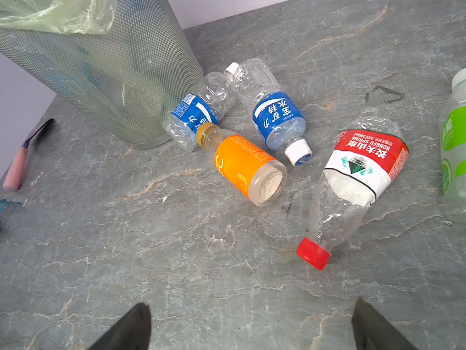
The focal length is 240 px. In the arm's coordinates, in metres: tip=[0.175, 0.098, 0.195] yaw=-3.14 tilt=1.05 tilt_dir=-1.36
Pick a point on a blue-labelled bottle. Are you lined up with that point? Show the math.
Blue-labelled bottle: at (279, 121)
Going straight down, the gripper lands at: (310, 326)
Gap right in the image ~ -0.003 m
Gap up in the image ~ 0.214 m
Image right, in the arm's axes = (cos(yaw), sin(yaw)) = (cos(-3.14), sin(-3.14)) = (-1.000, -0.002)
Image up, in the arm's axes = (-sin(yaw), cos(yaw)) = (0.002, -1.000)
Move = gap right * image right + gap up * image up = -0.003 * (-1.000, -0.002) + 0.214 * (0.002, -1.000) = (0.003, -0.214) m
New position = tip + move = (0.175, 0.098) + (0.003, -0.214) = (0.178, -0.116) m
Distance to move = sqrt(0.003**2 + (-0.214)**2) = 0.214 m
Lined up (within 0.02 m)? 0.214 >= 0.02, so no
